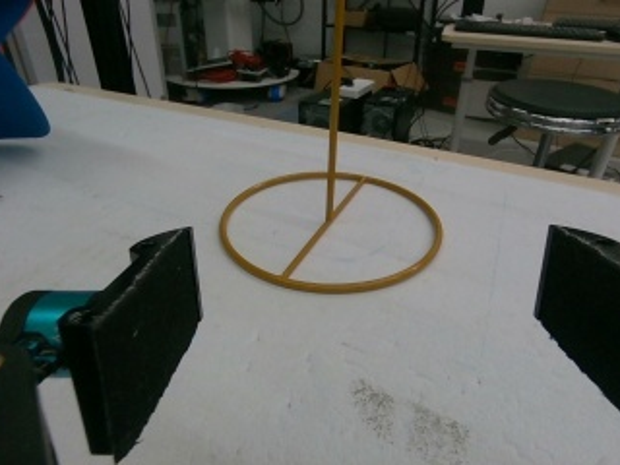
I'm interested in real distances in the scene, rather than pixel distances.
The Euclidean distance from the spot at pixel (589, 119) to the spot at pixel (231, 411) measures 96cm.
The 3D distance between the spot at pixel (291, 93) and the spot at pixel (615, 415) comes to 301cm.
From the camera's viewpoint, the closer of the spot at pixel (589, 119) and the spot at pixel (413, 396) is the spot at pixel (413, 396).
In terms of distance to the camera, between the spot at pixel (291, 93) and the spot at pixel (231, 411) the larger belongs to the spot at pixel (291, 93).
